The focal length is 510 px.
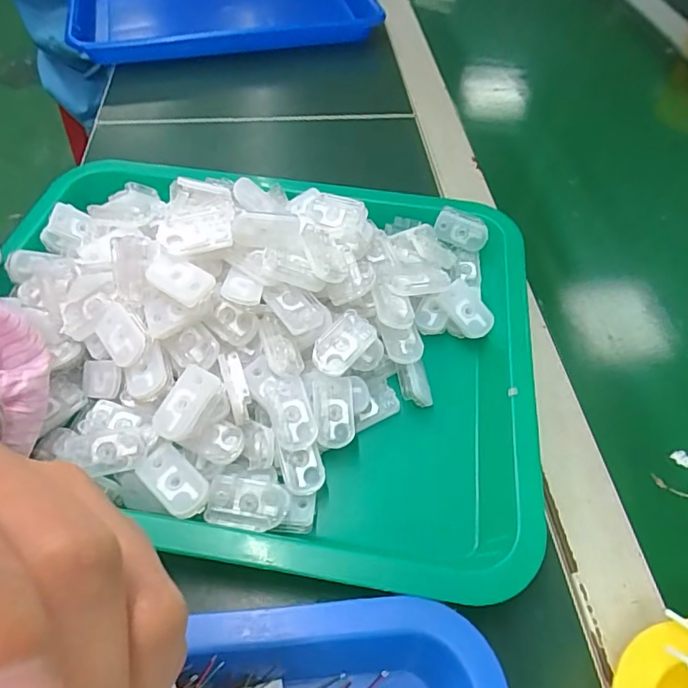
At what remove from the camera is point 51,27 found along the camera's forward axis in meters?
1.011

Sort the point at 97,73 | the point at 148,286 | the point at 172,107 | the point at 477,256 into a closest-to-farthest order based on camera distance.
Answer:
1. the point at 148,286
2. the point at 477,256
3. the point at 172,107
4. the point at 97,73

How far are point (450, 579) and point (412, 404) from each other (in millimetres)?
102

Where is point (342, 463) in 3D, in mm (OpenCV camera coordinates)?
(-1, 65, 281)

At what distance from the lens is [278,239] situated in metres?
0.289

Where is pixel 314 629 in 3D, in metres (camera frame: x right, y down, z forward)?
(-0.012, 0.115, 0.207)

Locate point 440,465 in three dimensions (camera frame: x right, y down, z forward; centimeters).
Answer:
(5.4, 6.7, 28.6)

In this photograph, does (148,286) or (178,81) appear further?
(178,81)

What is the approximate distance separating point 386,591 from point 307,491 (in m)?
0.063

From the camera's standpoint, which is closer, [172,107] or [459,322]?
[459,322]

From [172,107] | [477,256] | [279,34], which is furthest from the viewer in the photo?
[279,34]

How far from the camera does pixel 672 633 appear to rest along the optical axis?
20.5 centimetres

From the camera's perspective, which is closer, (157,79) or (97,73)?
(157,79)

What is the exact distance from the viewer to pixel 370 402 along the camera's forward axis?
29.2 centimetres

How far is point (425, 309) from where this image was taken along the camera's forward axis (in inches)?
12.73

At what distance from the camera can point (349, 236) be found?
0.305 meters

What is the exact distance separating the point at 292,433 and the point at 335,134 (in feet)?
1.161

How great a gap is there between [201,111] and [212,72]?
0.105 metres

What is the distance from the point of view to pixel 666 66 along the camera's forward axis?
702 millimetres

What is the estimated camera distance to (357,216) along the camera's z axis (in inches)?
12.22

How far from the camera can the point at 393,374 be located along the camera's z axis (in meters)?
0.312

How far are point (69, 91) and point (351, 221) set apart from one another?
112.3 cm

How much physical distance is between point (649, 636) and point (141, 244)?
11.57 inches
